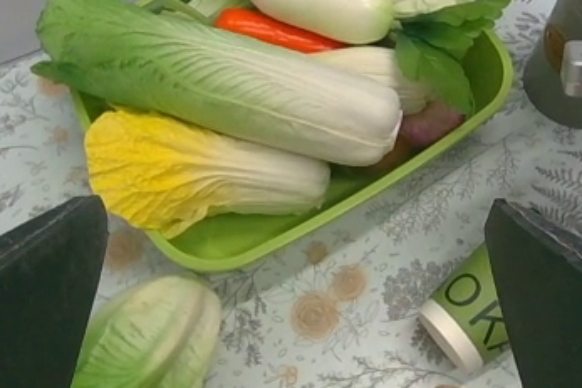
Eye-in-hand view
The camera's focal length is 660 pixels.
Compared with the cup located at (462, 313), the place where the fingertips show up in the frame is higher.
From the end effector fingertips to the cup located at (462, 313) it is 37.7 centimetres.
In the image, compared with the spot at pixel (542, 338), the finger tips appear higher.
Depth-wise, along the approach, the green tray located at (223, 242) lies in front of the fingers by 21.2 centimetres.
